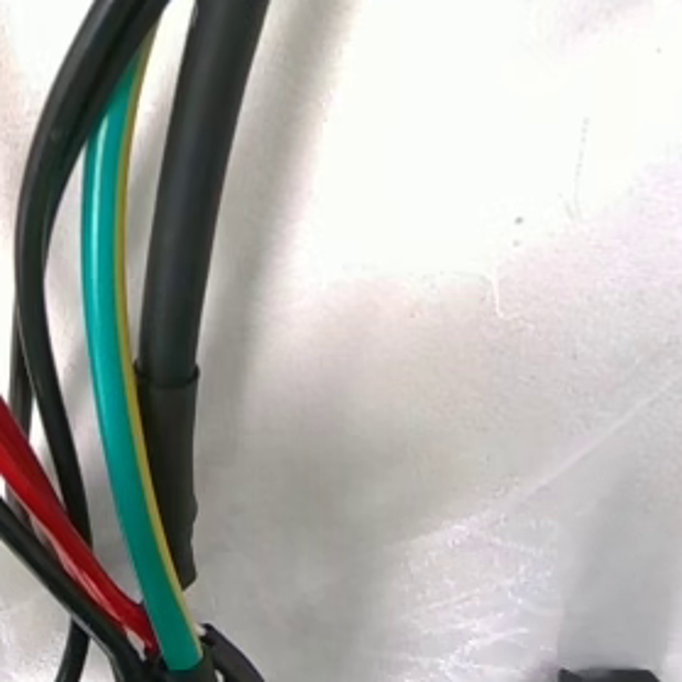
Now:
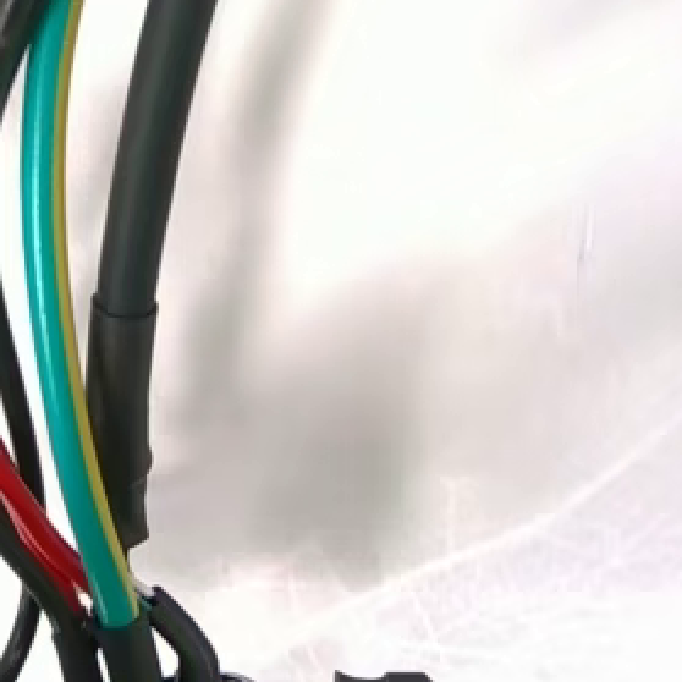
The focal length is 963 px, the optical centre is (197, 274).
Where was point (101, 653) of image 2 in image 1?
moved
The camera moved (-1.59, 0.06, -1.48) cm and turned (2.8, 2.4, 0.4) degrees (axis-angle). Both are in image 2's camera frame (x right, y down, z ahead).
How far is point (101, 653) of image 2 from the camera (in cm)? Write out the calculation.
Same point in image 1: it moved, so can't triangulate
Depth ≈ 8.8 cm
